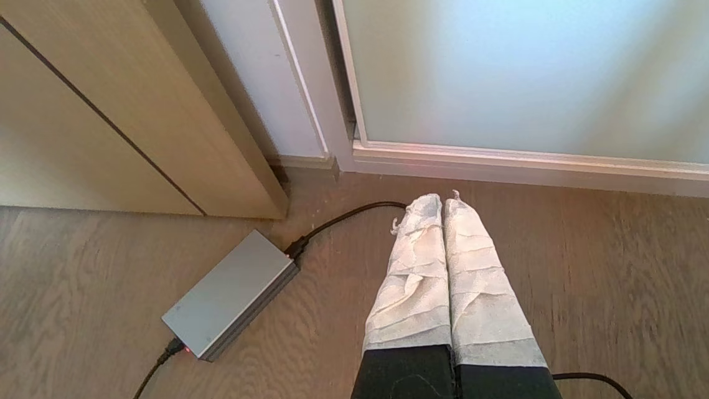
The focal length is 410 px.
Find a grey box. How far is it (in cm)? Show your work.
Position in the image: (226, 294)
Edge pixels: (183, 344), (278, 248)
Apparent span = √((278 - 183)² + (344 - 248)²) = 135 px
Real span ≈ 21.7 cm
Distance = focal length · real span / apparent span = 410 · 21.7 / 135 = 65.9 cm
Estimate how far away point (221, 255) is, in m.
0.78
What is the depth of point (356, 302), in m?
0.73
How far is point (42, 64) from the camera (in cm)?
43.6
